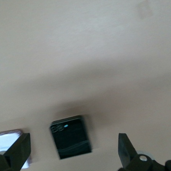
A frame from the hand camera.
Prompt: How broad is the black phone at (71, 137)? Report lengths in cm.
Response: That'd be about 6.9 centimetres.

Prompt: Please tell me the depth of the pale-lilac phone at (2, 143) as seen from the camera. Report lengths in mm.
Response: 306 millimetres from the camera.

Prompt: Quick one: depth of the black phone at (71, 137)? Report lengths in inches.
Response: Around 11.9 inches.

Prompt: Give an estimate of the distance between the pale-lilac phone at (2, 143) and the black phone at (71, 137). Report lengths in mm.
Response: Straight line: 144 millimetres.

